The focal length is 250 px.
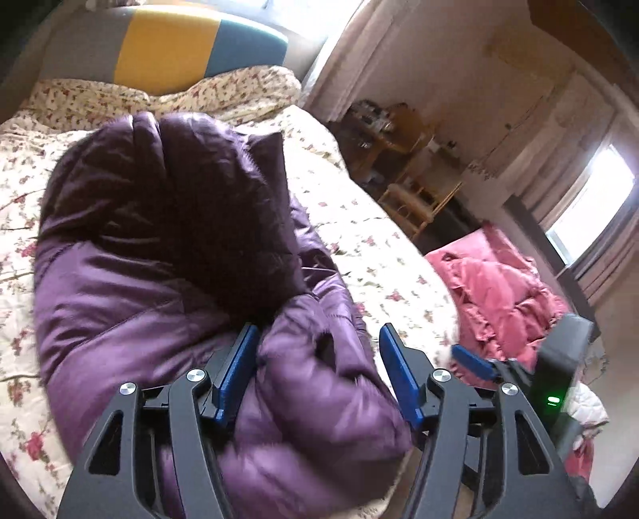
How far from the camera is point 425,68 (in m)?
1.48

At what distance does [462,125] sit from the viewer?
79.11 inches

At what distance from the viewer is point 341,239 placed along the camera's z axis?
40.8cm

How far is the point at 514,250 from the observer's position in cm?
133.2

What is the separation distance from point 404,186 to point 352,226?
1.36 m

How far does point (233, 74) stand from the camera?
745 millimetres

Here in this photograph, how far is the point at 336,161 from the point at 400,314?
2.223ft

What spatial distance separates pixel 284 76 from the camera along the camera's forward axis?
870 millimetres

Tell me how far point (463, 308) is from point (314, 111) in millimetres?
1310

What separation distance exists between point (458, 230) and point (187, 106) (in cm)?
219.6

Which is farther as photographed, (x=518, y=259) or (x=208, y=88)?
(x=518, y=259)

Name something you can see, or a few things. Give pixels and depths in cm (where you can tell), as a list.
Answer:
- floral quilt (359, 224): 47.2 cm
- purple puffer jacket (168, 248)

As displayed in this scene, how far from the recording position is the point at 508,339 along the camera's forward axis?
1.913 ft

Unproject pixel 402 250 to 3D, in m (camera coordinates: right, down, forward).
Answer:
(0.170, -0.034, 0.489)

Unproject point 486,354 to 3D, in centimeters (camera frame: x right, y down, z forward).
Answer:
(50.4, 26.7, 58.3)

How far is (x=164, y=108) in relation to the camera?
60.4 centimetres

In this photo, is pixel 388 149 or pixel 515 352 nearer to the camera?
pixel 515 352

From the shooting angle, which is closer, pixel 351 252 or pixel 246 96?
pixel 351 252
